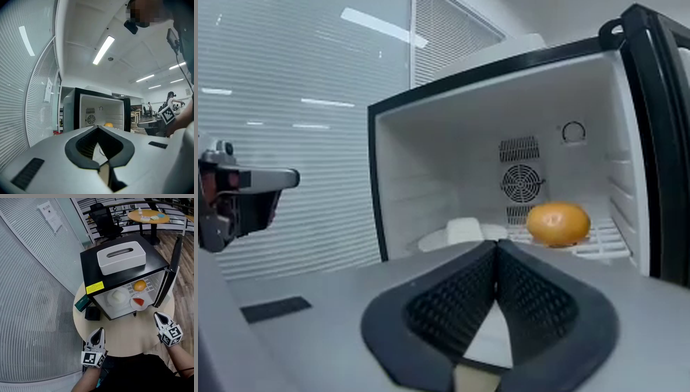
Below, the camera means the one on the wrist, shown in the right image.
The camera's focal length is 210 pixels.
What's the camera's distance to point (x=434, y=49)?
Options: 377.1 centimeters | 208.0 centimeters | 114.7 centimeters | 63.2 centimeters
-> 114.7 centimeters
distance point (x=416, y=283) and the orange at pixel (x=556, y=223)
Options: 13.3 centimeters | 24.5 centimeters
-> 24.5 centimeters
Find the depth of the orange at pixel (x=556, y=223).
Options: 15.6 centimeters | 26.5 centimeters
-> 26.5 centimeters
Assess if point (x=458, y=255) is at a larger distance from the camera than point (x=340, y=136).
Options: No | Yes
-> No
